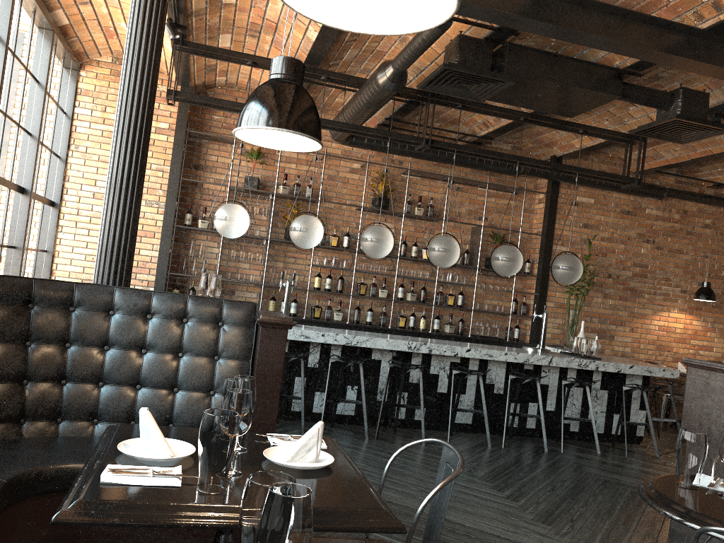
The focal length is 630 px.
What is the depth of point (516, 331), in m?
8.738
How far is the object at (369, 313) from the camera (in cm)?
824.8
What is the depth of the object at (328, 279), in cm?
813.5
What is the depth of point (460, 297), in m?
8.528
